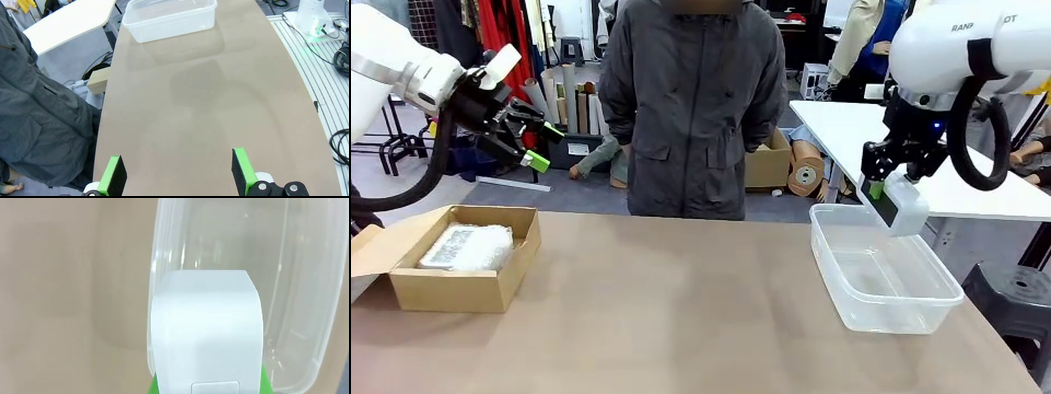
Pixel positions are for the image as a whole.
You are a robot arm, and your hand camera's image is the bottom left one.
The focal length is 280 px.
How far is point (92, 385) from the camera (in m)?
0.432
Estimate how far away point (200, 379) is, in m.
0.109
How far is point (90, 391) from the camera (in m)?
0.435
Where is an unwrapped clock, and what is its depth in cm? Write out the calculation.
Location: (205, 356)
Edges: (154, 369), (260, 369)
Span in the image = 260 - 154 = 106 px
True span ≈ 4.3 cm
Depth = focal length · true span / span in the image = 280 · 4.3 / 106 = 11.4 cm
